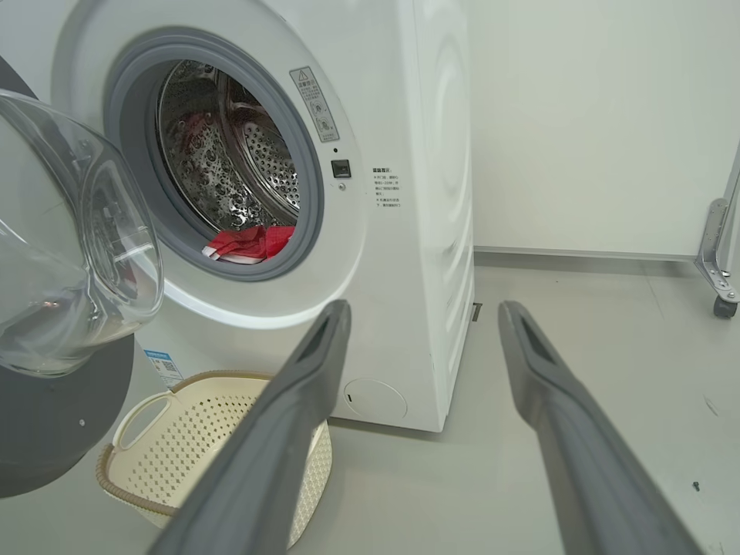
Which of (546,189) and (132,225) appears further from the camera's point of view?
(546,189)

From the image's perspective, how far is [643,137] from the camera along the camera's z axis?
0.75m

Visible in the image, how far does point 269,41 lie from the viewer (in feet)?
1.31

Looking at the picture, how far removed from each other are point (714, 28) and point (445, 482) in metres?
0.93

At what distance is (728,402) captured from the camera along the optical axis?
1.708 ft

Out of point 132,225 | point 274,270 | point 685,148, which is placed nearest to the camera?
point 132,225

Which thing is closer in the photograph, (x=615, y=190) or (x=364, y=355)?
(x=364, y=355)

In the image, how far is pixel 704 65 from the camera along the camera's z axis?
0.67 meters

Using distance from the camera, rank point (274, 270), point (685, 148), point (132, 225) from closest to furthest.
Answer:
point (132, 225) < point (274, 270) < point (685, 148)

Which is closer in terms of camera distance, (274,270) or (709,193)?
(274,270)

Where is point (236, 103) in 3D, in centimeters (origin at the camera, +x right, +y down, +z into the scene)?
(-23.8, -31.1, 72.7)

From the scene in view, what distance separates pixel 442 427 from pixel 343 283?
0.28 metres

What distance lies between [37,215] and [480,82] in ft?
2.61

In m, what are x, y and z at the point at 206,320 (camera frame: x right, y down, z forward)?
(-0.253, 0.067, 0.612)

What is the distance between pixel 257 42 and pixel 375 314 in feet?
1.05

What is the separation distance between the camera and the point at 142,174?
56.5 centimetres

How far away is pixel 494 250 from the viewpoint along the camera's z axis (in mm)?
973

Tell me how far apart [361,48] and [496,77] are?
0.56 m

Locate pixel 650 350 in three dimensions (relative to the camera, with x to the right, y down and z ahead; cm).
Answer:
(53.8, 13.8, 66.3)

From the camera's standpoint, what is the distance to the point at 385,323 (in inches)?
19.73

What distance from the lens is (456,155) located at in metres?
0.60

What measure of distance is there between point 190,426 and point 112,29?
53.8 centimetres

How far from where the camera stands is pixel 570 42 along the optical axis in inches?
28.88
